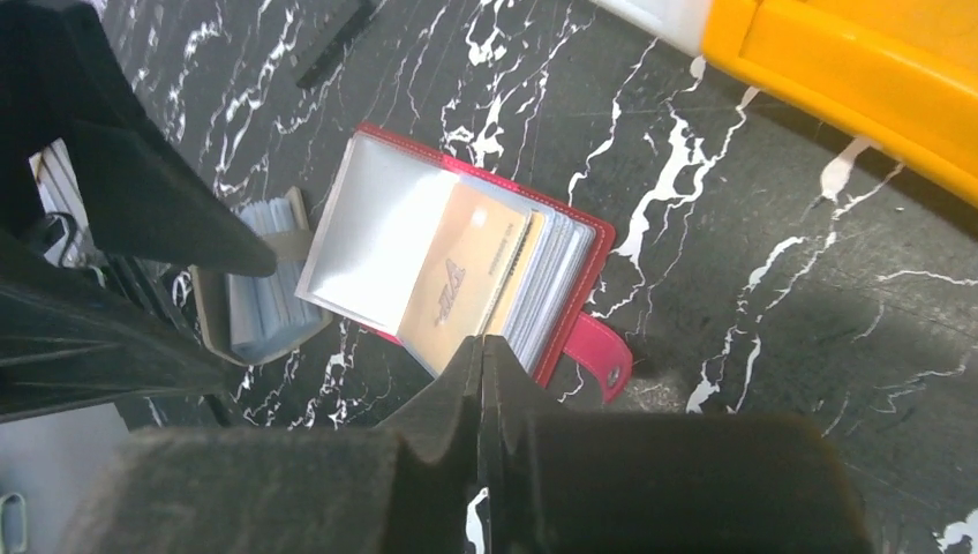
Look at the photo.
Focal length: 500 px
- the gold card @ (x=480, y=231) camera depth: 23 centimetres
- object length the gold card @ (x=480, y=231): 9 centimetres
